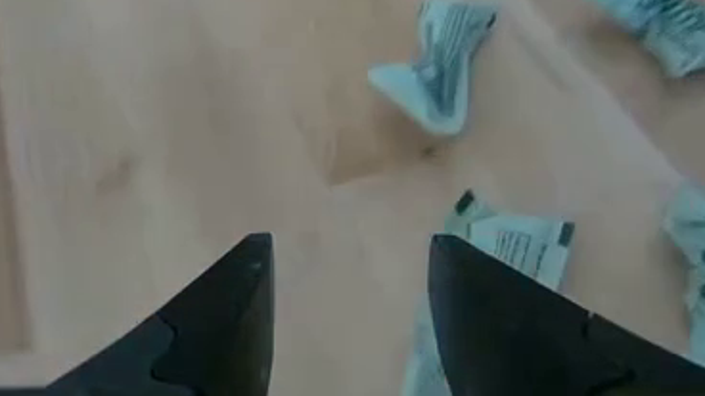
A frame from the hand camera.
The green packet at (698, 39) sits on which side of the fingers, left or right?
right
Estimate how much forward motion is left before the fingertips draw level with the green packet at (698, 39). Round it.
9 cm
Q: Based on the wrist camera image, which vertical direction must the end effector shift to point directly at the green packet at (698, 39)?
up
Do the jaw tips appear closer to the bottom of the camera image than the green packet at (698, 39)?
yes
